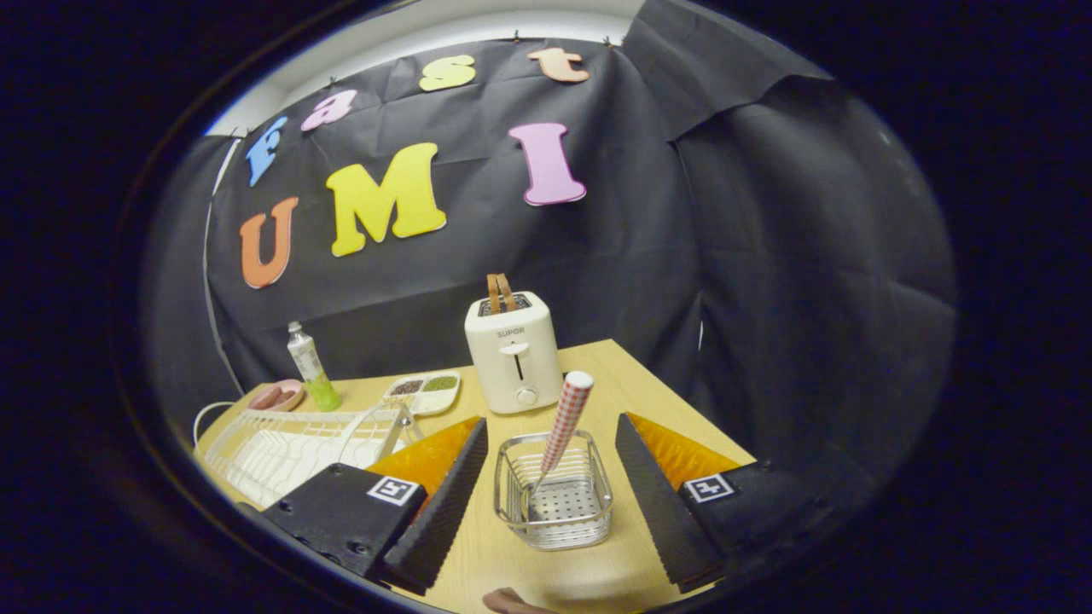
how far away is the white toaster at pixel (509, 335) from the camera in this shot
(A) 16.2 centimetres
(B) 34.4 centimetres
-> (B)
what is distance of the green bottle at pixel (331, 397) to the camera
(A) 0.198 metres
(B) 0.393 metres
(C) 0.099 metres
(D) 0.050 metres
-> (B)
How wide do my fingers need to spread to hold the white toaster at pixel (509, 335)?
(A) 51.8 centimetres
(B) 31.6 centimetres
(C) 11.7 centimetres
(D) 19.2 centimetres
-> (C)
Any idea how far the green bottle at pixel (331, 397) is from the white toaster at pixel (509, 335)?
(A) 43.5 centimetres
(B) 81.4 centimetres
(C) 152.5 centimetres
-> (A)
